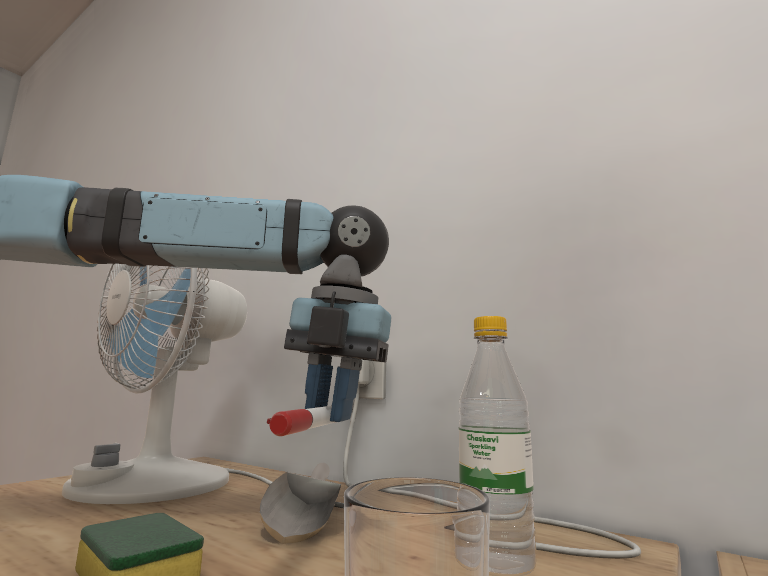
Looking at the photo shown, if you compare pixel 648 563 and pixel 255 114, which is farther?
pixel 255 114

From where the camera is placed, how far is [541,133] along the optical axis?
0.60 m

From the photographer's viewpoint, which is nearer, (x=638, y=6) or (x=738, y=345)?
(x=738, y=345)

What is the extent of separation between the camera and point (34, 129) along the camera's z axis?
204.7cm

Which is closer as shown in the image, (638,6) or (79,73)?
(638,6)

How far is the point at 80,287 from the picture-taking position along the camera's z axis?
1385 millimetres

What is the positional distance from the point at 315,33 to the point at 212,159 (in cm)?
39.4

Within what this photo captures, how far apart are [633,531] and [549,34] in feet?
2.13

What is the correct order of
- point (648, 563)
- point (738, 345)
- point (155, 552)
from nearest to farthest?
point (155, 552) → point (648, 563) → point (738, 345)

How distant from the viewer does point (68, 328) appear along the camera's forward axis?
1.38m

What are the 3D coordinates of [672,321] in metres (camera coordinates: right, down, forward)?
(0.318, 0.037, 0.470)

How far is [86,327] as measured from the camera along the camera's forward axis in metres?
1.30

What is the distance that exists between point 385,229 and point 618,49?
41.0 cm

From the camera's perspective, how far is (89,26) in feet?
6.14

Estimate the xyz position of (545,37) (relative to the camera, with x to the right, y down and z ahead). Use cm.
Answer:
(23.6, -36.6, 62.2)

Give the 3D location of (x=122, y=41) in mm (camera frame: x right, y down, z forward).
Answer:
(-984, -927, 1604)

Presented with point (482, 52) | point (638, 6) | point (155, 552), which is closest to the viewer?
point (155, 552)

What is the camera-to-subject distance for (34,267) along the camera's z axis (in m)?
1.67

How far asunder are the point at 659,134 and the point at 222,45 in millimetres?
1116

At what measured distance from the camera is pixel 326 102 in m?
0.87

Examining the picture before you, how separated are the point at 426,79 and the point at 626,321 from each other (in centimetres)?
50.9

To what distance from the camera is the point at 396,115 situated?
0.76 metres
